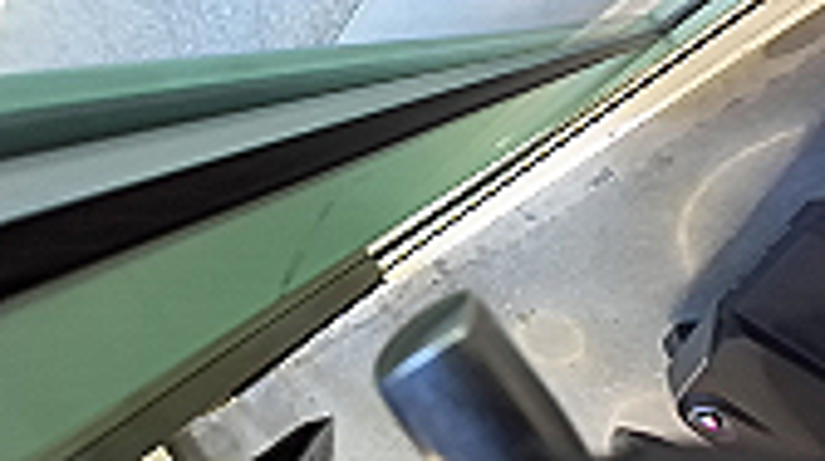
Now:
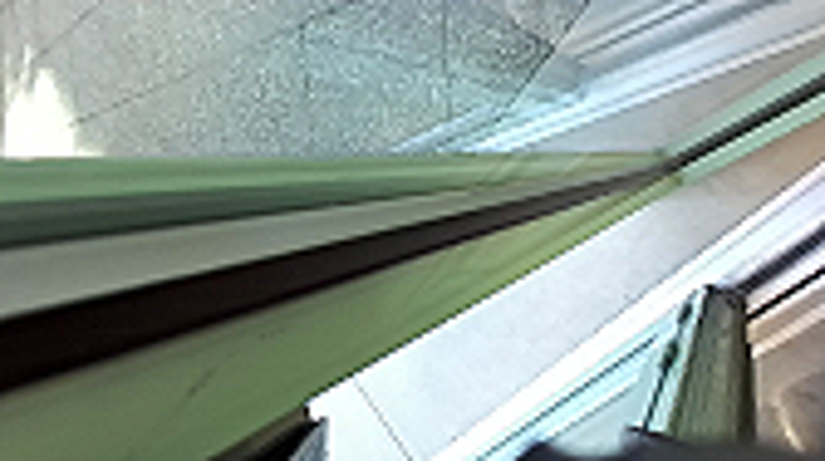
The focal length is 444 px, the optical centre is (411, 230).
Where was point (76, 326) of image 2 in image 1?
on the gripper
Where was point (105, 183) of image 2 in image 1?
moved
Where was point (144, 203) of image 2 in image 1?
moved
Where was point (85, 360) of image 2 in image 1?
on the gripper
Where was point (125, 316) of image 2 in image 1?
on the gripper
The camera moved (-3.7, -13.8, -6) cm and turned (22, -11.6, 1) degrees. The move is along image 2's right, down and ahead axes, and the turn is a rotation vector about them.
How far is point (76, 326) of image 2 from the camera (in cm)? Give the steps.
In image 1: it moves with the camera, so can't triangulate
Depth: about 10.4 cm
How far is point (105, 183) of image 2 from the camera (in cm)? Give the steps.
In image 1: it moved, so can't triangulate
Depth: about 14.2 cm
